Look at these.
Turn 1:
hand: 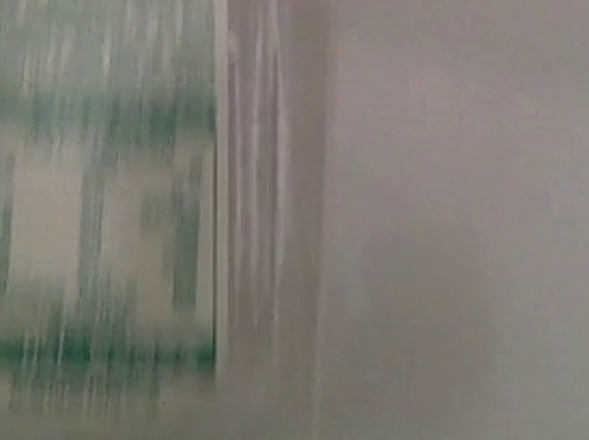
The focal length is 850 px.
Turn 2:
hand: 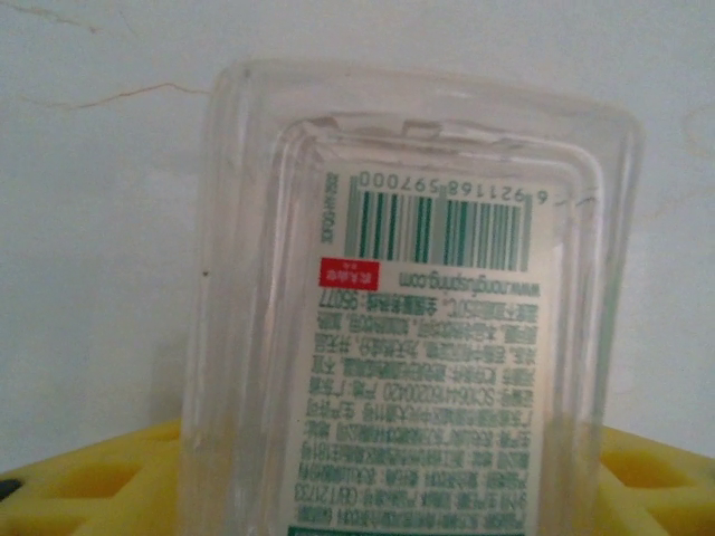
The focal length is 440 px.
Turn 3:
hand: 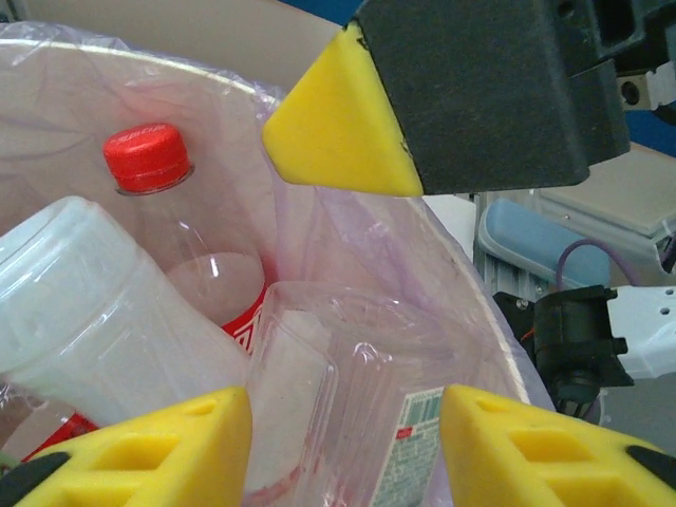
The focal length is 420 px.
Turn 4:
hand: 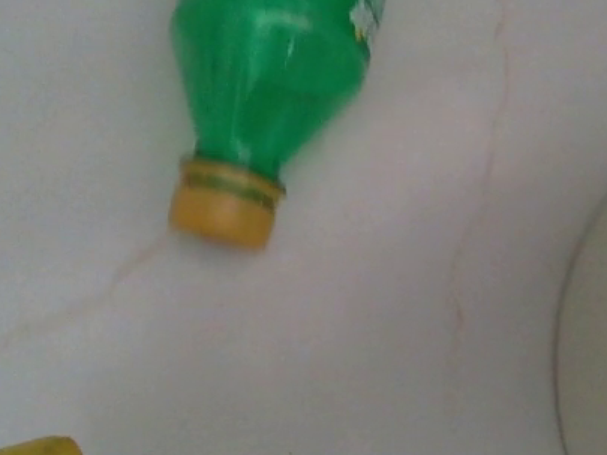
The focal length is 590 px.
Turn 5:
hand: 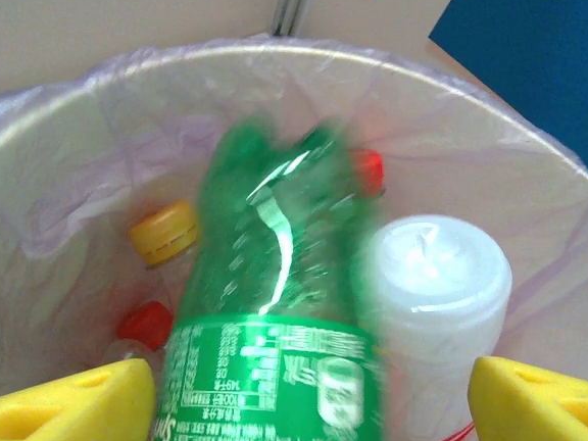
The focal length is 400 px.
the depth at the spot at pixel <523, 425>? 7.0 centimeters
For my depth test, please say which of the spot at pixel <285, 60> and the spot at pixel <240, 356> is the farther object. The spot at pixel <285, 60>
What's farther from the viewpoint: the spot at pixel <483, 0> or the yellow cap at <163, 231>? The spot at pixel <483, 0>
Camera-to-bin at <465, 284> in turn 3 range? 13.9 centimeters
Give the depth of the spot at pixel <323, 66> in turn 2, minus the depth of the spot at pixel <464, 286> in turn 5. -3.2 centimeters
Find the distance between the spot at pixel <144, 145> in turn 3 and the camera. 15.2 centimeters
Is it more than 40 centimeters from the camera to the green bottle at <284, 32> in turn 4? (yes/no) No
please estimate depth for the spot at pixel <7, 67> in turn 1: 9.4 centimeters
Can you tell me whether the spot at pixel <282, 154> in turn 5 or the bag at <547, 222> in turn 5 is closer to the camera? The spot at pixel <282, 154> in turn 5
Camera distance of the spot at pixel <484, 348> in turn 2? 5.9 centimeters
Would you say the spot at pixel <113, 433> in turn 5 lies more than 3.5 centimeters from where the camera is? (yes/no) Yes
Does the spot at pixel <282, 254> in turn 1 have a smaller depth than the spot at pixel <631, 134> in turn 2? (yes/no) No
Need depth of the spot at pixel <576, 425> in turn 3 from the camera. 7.0 centimeters
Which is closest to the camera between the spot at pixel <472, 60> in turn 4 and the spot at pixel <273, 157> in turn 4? The spot at pixel <273, 157> in turn 4
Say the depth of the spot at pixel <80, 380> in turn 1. 9.8 centimeters
